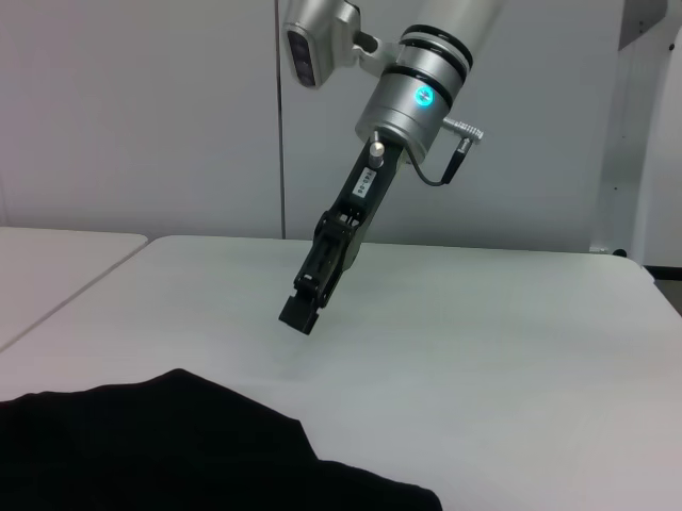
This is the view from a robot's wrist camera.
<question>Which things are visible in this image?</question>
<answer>A robotic arm with a black end tool, white table surfaces, pale wall panels and a piece of black fabric are visible.</answer>
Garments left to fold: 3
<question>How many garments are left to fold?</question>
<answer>There are 3 garments left to fold.</answer>
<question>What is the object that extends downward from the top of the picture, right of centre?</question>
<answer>It is a robotic arm with a slender black tool at its end.</answer>
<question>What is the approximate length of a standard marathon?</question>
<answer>About 42.2 kilometres</answer>
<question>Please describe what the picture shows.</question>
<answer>The picture shows a silver and white robotic arm reaching down over a white table, with pale panels behind it and dark fabric in the foreground.</answer>
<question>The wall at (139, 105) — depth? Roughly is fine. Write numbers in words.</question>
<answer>Seven hundred eighty-eight millimetres.</answer>
